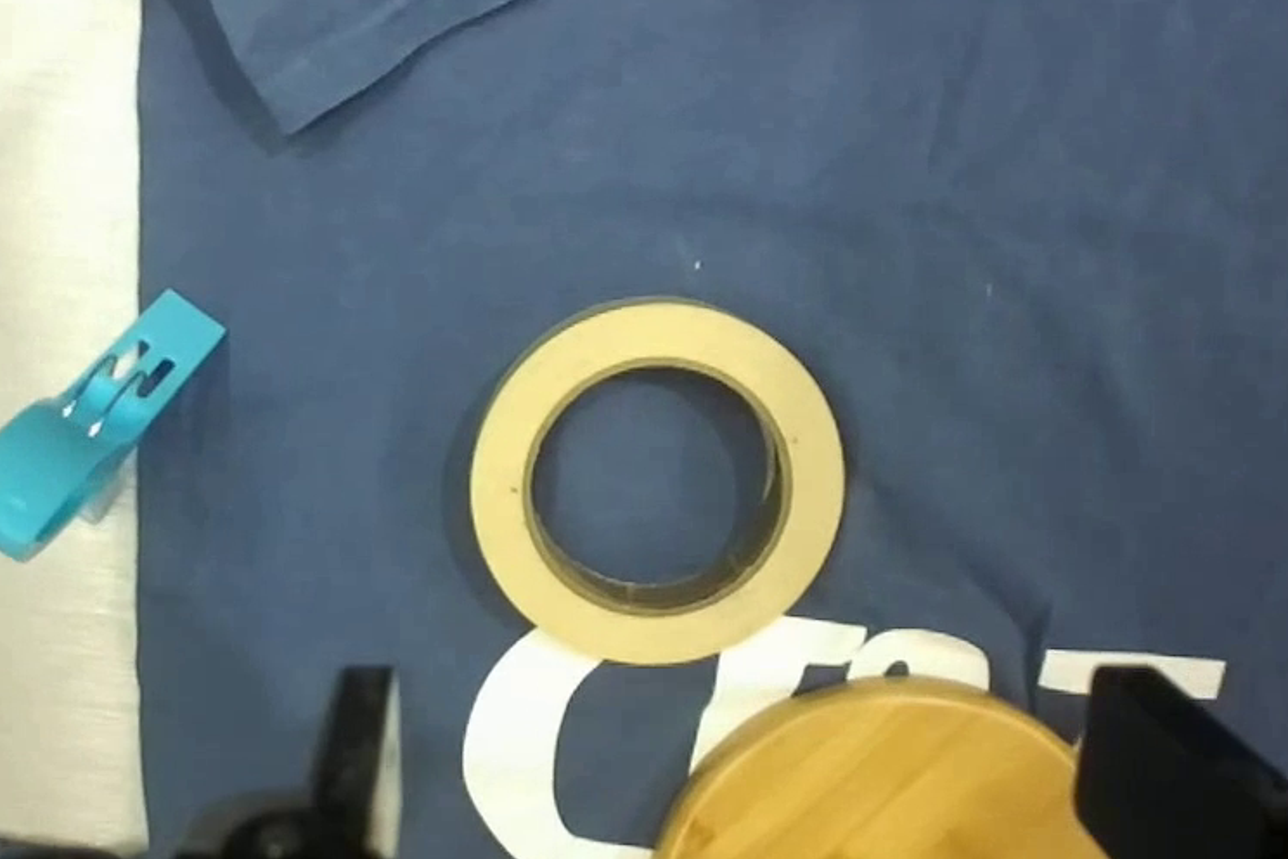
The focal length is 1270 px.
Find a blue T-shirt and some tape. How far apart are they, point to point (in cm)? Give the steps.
Blue T-shirt: at (1126, 182), depth ~ 38.0 cm
Tape: at (641, 624), depth ~ 41.0 cm
Difference across the image ~ 19.5 cm
Depth difference = 41.0 - 38.0 = 3.0 cm
Straight-line distance = sqrt(difference across the image**2 + depth difference**2) = sqrt(19.5**2 + 3.0**2) = 19.7 cm
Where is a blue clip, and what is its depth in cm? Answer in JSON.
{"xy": [33, 480], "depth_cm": 31.0}
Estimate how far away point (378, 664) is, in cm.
43.0
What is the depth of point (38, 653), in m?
0.434
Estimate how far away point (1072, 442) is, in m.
0.405
